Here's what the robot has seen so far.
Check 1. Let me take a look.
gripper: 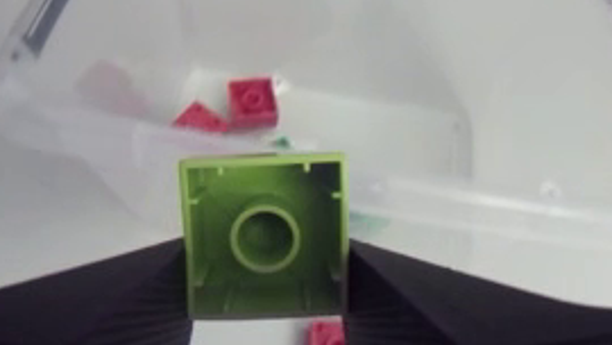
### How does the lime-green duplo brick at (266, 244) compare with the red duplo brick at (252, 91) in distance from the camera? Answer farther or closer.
closer

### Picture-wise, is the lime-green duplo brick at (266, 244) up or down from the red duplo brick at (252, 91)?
down

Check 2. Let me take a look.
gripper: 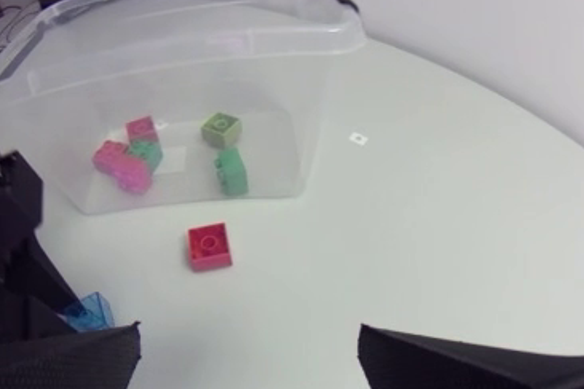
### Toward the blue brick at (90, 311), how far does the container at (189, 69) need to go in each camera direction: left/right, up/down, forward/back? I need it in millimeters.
left by 84 mm / down by 160 mm / forward by 48 mm

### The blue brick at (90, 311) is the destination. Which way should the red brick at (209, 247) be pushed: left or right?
left

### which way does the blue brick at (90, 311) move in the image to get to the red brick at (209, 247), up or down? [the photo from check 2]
up

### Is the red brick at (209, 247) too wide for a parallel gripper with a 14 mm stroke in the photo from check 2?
yes

